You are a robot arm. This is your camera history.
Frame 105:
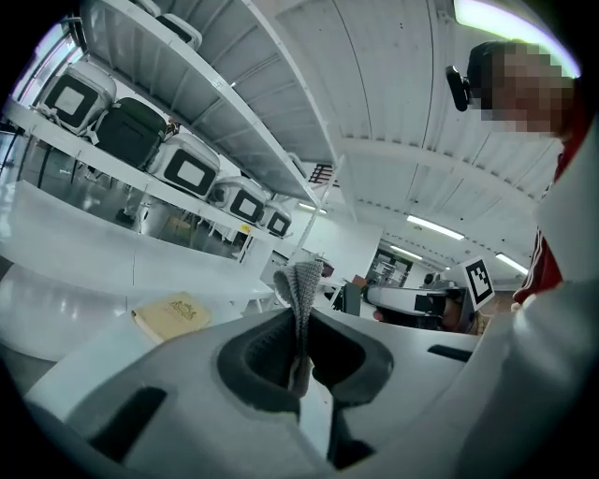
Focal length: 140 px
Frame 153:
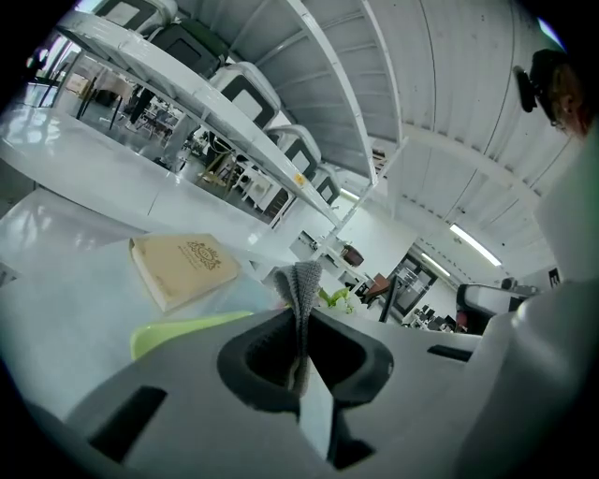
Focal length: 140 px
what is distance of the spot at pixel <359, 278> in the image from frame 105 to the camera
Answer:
About 4.1 m.
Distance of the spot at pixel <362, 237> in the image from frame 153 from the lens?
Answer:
About 4.6 m.
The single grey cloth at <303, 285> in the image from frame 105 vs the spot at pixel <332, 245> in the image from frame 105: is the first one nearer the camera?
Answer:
Yes.
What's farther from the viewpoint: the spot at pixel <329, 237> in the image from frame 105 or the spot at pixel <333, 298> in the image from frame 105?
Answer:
The spot at pixel <329, 237> in the image from frame 105.
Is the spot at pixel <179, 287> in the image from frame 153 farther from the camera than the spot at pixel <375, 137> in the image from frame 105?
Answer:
No.
